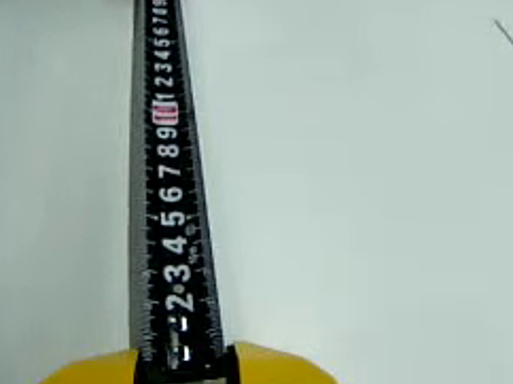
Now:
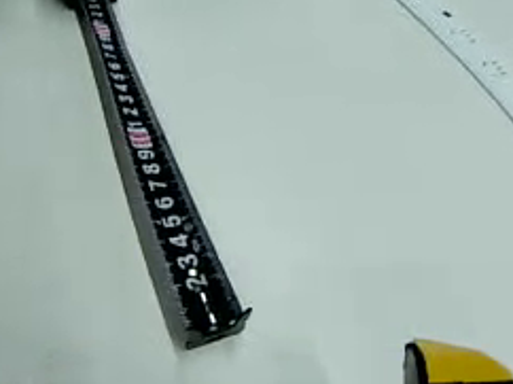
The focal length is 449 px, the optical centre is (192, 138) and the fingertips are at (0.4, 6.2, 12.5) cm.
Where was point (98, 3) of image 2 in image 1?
out of view
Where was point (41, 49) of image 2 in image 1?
[91, 31]
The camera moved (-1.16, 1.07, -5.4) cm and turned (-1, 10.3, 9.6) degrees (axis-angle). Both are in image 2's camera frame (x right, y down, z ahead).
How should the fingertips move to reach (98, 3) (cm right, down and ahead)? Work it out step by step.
In image 1: out of view, so can't triangulate
Depth ≈ 29.8 cm
Right of the camera ≈ -6.5 cm
Down from the camera ≈ -9.4 cm
From the fingertips = (right, down, depth) − fingertips = (-6.5, -9.4, 29.8) − (0.4, 6.2, 12.5) = (-6.9, -15.6, 17.3) cm
Would the fingertips close on that exact spot? no
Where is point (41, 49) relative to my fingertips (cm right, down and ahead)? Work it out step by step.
In image 1: (91, 31)
Lens distortion: small
With the camera's turn undone = (91, 31) rotated by (1, -10.3, -9.6) degrees = (-17, 42)
Parallax in x = -17 − 41 = -58 px
Pixels from centre = -17 − 192 = -209 px
Depth = (focal length × move right − pixels from centre × move ahead) ÷ parallax = (449 × (-1.16) − (-209) × (-5.4)) ÷ (-58) = (-520.84 − 1128.6) ÷ (-58) = -1649.44 ÷ (-58) = 28.4 cm
Right of the camera ≈ -10.1 cm
Down from the camera ≈ -5.9 cm
From the fingertips = (right, down, depth) − fingertips = (-10.1, -5.9, 28.4) − (0.4, 6.2, 12.5) = (-10.5, -12.1, 15.9) cm
Would the fingertips close on that exact spot? no
